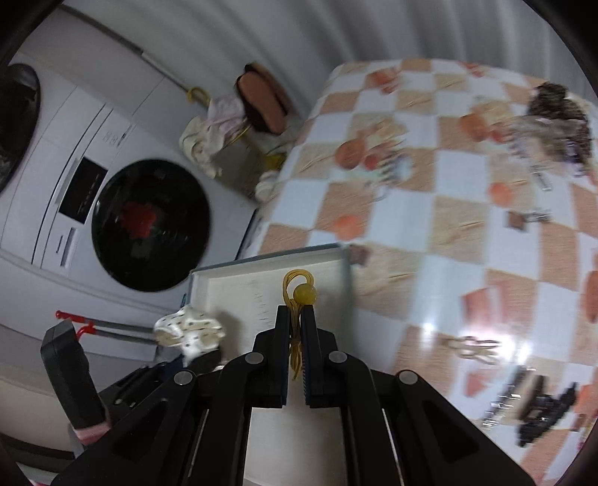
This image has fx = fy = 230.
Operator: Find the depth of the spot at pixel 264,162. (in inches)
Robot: About 50.6 inches.
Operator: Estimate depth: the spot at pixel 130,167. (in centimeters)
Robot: Roughly 60.2 centimeters.
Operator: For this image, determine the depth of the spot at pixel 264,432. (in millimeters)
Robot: It's about 199 millimeters away.
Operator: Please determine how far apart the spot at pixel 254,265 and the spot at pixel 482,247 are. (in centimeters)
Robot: Around 24.0 centimeters, point to point.
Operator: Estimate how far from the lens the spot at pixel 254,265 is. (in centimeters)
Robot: Maybe 25.7 centimeters.
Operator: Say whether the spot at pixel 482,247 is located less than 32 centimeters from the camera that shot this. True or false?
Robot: True
